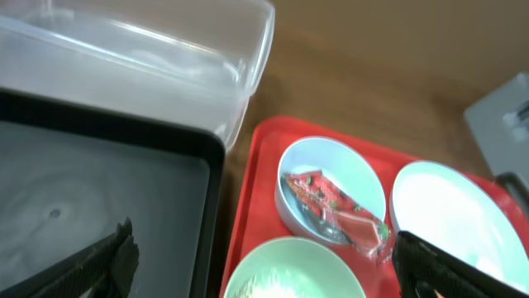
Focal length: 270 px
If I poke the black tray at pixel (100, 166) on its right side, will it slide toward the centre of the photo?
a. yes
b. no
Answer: b. no
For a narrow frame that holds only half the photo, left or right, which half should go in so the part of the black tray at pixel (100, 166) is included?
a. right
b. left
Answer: b. left
